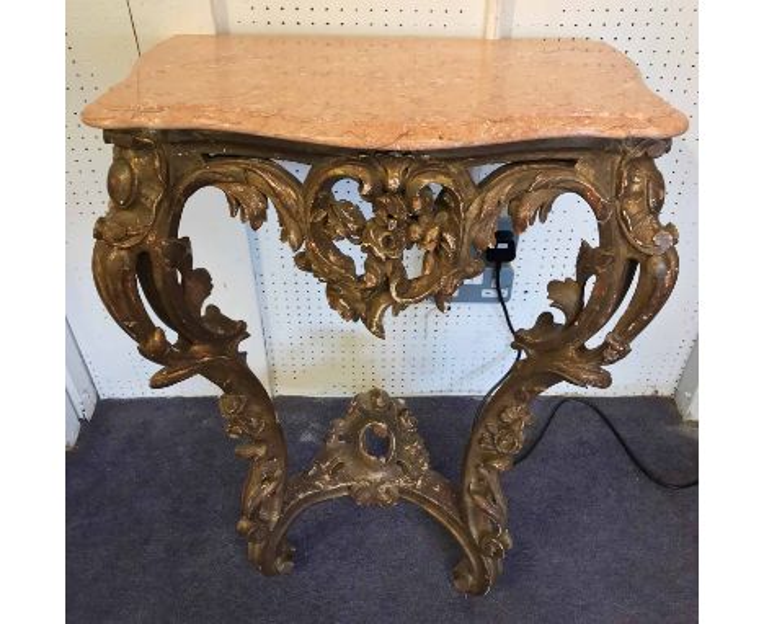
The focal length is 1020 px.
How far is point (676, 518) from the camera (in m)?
2.001
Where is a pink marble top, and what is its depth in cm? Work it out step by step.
Position in the image: (386, 93)
Edge pixels: (92, 103), (684, 118)
Apparent span = sqrt((684 - 92)**2 + (118 - 103)**2) = 592 px
True span ~ 80.8 cm
Depth = focal length * true span / apparent span = 1020 * 80.8 / 592 = 139.2 cm
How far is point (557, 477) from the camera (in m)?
2.077
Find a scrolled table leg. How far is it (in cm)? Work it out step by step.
Position in the image: (564, 342)
Edge pixels: (462, 587), (635, 146)
Apparent span = sqrt((635 - 462)**2 + (587 - 146)**2) = 474 px
True span ~ 67.9 cm
Depth = focal length * true span / apparent span = 1020 * 67.9 / 474 = 146.1 cm
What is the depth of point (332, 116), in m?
1.312
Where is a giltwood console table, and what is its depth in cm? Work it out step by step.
Position in the image: (397, 173)
Edge pixels: (98, 237), (676, 232)
Apparent span = sqrt((676 - 98)**2 + (237 - 232)**2) = 578 px
True span ~ 79.8 cm
Depth = focal length * true span / apparent span = 1020 * 79.8 / 578 = 140.8 cm
